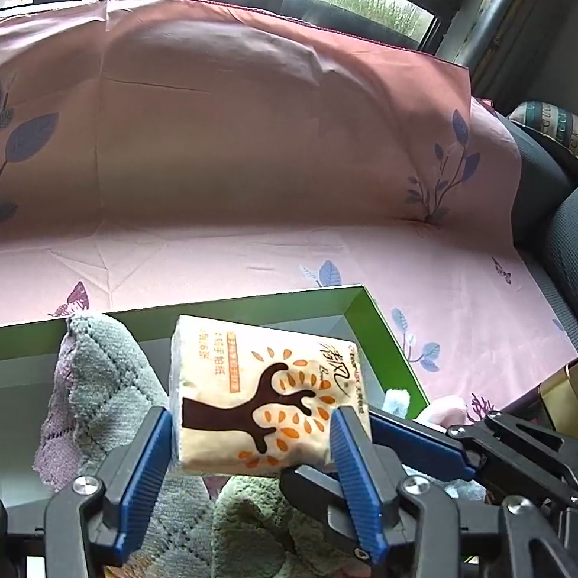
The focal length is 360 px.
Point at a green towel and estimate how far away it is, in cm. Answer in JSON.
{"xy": [268, 553], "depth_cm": 12.2}
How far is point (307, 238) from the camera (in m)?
0.391
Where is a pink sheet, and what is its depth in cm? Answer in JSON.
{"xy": [197, 257], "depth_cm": 33.3}
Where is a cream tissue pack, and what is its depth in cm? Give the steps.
Position in the image: (268, 405)
Edge pixels: (268, 476), (271, 329)
Apparent span = √((271 - 268)² + (476 - 329)²) = 147 px
Actual span ≈ 5.1 cm
Distance = focal length · actual span / apparent span = 360 · 5.1 / 147 = 12.5 cm
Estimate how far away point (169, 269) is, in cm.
31.4
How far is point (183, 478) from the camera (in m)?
0.141
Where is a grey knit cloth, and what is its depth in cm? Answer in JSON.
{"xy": [102, 387], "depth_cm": 15.2}
